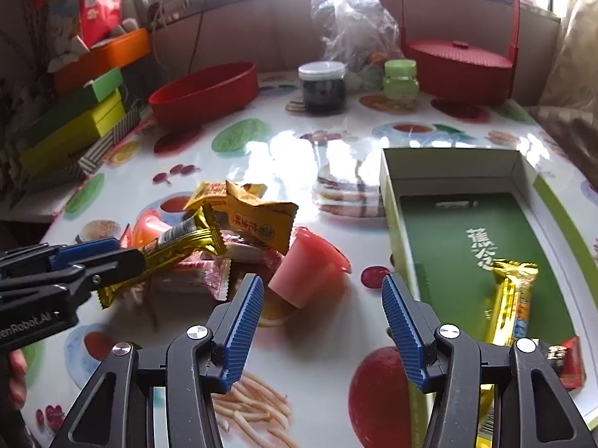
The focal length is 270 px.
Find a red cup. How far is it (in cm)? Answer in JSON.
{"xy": [312, 265], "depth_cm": 15.7}
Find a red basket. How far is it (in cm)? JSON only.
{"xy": [209, 94], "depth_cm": 37.4}
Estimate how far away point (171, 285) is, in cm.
17.4
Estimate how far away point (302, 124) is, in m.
0.354
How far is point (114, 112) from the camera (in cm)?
44.0
